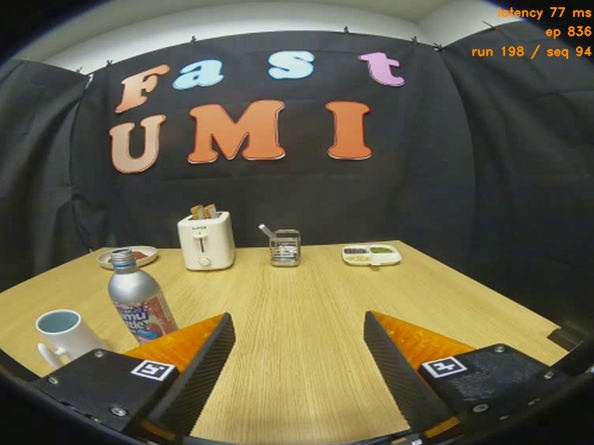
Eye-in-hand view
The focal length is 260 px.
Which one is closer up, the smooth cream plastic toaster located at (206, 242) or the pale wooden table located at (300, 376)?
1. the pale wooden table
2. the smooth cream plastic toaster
1. the pale wooden table
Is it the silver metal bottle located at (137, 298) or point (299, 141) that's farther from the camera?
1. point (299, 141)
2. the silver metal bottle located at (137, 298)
1. point (299, 141)
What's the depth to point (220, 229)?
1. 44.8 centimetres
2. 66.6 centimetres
2. 66.6 centimetres
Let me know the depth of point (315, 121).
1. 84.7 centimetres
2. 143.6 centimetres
1. 84.7 centimetres
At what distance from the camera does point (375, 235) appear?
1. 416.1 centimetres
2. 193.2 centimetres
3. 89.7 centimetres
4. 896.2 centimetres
3. 89.7 centimetres
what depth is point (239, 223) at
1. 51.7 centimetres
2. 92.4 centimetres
2. 92.4 centimetres
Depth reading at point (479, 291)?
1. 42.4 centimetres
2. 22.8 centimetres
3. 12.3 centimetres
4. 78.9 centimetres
1. 42.4 centimetres
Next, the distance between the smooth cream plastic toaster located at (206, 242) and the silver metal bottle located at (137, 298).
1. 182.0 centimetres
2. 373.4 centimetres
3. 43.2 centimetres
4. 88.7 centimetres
3. 43.2 centimetres
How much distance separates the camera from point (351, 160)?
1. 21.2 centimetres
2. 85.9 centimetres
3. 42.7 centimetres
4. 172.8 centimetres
2. 85.9 centimetres
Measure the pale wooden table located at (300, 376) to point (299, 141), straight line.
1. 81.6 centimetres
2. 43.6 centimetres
1. 81.6 centimetres
